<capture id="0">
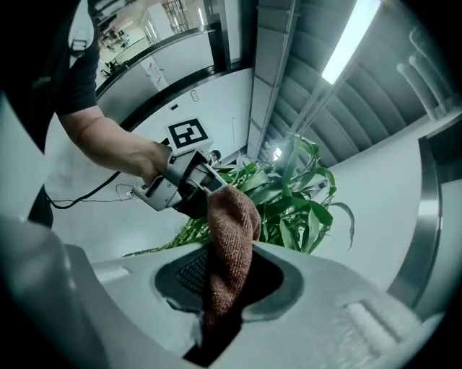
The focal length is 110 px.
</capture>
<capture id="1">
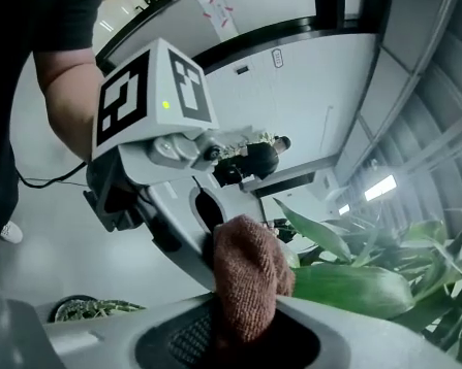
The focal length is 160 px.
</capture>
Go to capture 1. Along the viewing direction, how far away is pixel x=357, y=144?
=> 8.2 ft
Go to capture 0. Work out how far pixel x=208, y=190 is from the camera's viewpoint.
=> 0.5 ft
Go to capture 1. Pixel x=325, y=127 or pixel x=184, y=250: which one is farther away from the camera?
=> Pixel x=325, y=127
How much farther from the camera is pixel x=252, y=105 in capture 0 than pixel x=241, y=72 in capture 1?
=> 1.7 ft
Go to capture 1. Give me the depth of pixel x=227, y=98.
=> 7.1 ft
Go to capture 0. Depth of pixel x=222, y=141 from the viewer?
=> 12.1 ft
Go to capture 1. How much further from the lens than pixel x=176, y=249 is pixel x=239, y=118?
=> 8.0 ft
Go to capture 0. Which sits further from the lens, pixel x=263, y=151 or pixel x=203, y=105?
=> Pixel x=263, y=151
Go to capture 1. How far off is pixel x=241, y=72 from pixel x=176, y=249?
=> 7.4 ft
